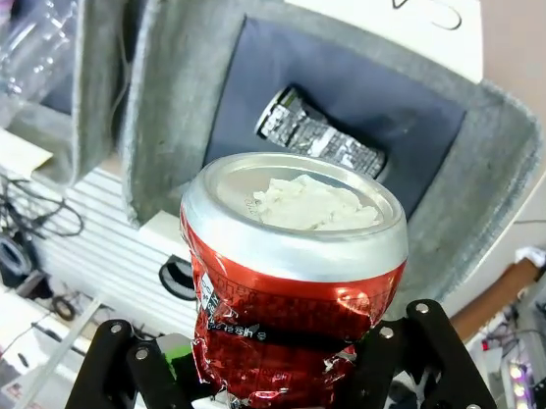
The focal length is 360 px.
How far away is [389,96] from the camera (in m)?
0.270

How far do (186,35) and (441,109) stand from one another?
0.683 feet

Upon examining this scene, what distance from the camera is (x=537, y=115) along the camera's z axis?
0.814 ft

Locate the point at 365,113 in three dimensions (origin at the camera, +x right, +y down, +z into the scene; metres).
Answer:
(0.077, -0.075, 0.282)

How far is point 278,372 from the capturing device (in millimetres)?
96

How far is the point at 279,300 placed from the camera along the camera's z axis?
96mm

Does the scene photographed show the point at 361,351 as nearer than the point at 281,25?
Yes

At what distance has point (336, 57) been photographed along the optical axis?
0.868ft

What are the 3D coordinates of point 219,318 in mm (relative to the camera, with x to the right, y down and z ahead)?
(-16, 34, 103)

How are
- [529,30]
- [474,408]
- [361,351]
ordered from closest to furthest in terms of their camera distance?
[474,408]
[361,351]
[529,30]

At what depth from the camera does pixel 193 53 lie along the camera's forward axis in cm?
26.0

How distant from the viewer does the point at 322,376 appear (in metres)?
0.095

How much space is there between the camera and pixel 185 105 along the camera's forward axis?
0.942ft

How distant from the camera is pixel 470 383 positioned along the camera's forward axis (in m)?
0.078

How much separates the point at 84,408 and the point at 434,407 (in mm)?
93

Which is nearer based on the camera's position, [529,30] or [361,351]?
[361,351]

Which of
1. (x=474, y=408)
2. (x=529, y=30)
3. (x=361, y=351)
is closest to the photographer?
(x=474, y=408)

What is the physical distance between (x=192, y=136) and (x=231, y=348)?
245mm

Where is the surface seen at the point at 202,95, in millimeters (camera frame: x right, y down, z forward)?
(-59, -93, 292)

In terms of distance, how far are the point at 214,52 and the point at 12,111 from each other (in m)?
0.290

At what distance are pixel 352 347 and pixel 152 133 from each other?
0.226 m

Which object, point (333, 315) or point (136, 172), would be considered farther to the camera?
point (136, 172)

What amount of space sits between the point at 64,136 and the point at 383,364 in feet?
1.264
